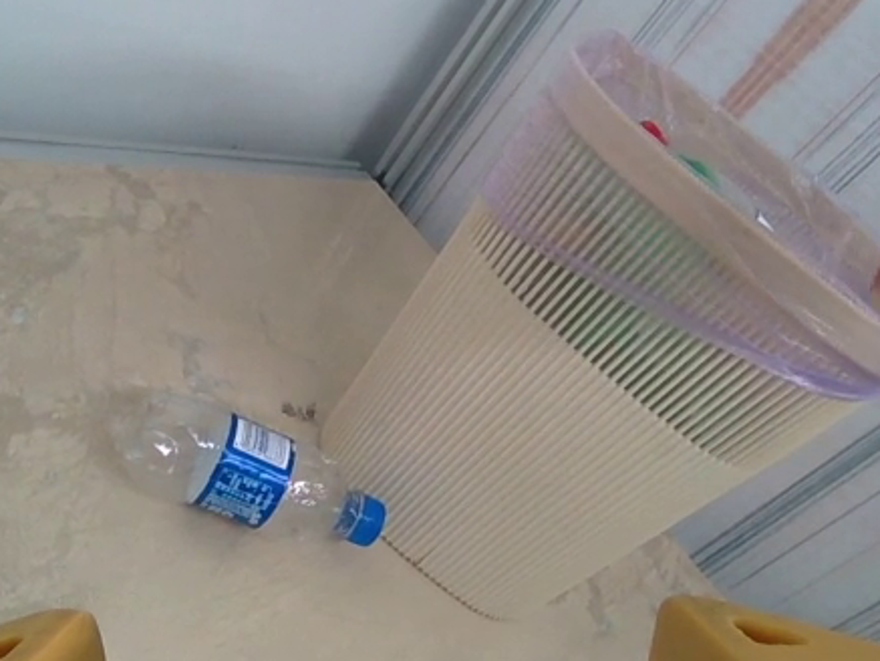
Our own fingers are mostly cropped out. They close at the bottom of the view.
Query: Can you tell me the distance from the gripper's fingers to the beige slatted basket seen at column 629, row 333 in cm? Tell me briefly.
Result: The gap is 31.9 cm.
